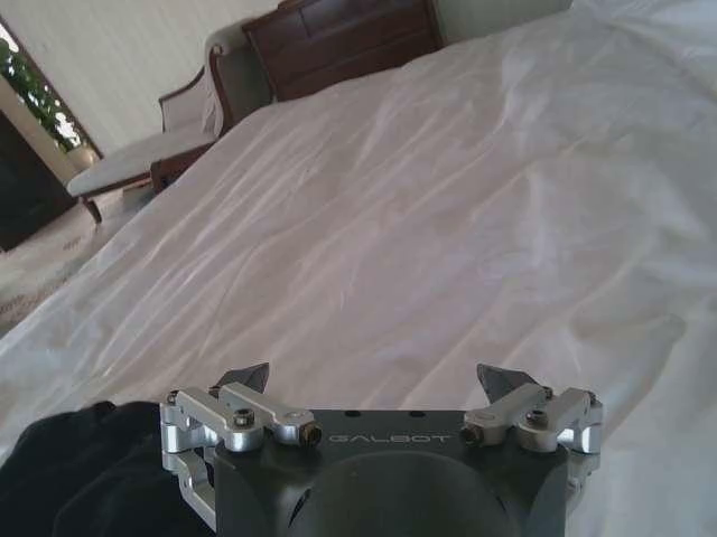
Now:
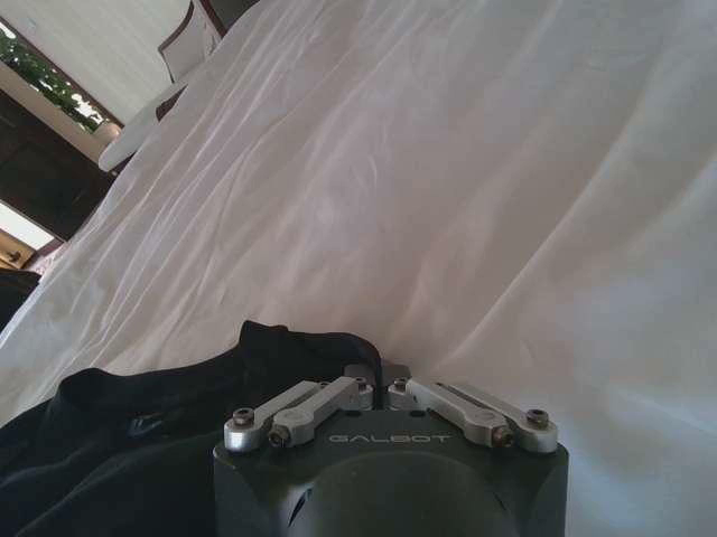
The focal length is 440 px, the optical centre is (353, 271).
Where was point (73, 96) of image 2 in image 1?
[57, 115]
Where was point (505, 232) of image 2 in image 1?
[411, 362]
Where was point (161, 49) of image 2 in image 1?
[161, 100]
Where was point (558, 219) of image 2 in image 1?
[439, 361]
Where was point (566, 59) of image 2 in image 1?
[466, 263]
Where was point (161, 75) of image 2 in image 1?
[154, 122]
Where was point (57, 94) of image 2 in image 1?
[42, 110]
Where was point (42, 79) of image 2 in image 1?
[30, 93]
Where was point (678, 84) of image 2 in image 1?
[511, 301]
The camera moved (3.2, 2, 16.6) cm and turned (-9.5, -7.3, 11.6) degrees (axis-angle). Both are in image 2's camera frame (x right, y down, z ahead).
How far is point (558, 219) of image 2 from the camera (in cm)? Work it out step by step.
Match in image 1: (439, 361)
Lens distortion: small
Corrected for the turn = (439, 361) rotated by (9.5, 7.3, -11.6) degrees = (506, 264)
Shift in x = 506 - 558 = -52 px
Pixels from centre = 506 - 353 = 153 px
Depth = (focal length * move right - pixels from centre * move ahead) / shift = (440 * 3.2 - 153 * 16.6) / (-52) = (1408 - 2539.8) / (-52) = -1131.8 / (-52) = 21.8 cm
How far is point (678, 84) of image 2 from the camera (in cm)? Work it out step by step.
Match in image 1: (511, 301)
Lens distortion: small
Corrected for the turn = (511, 301) rotated by (9.5, 7.3, -11.6) degrees = (575, 187)
Shift in x = 575 - 678 = -103 px
Pixels from centre = 575 - 353 = 222 px
Depth = (focal length * move right - pixels from centre * move ahead) / shift = (440 * 3.2 - 222 * 16.6) / (-103) = (1408 - 3685.2) / (-103) = -2277.2 / (-103) = 22.1 cm
